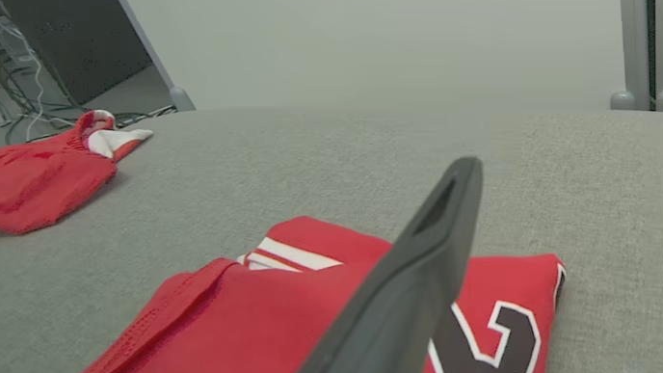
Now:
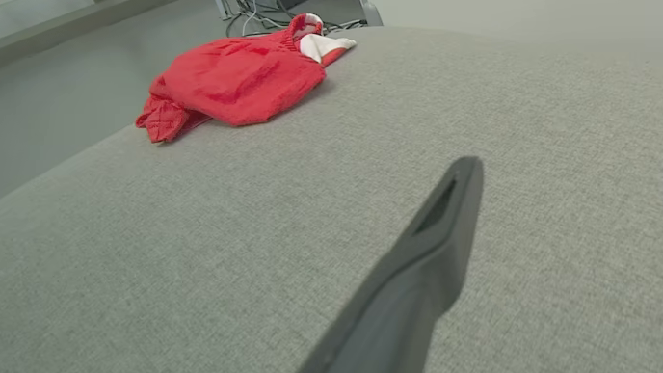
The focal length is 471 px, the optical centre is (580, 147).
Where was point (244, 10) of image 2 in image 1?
[27, 111]
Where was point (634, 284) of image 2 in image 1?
hidden
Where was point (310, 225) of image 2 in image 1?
[104, 306]
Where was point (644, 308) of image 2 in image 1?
hidden
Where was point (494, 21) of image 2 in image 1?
[316, 90]
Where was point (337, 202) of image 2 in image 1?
[131, 282]
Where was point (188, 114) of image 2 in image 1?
out of view
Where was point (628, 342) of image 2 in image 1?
hidden
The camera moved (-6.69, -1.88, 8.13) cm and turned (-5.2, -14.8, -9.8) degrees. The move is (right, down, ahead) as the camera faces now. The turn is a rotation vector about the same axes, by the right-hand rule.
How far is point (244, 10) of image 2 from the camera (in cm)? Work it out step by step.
Same point in image 1: (27, 111)
Lens distortion: too large to triangulate
Depth by eye: about 186.1 cm
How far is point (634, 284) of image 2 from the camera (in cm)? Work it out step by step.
Same point in image 1: hidden, so can't triangulate
Depth by eye: about 20.3 cm
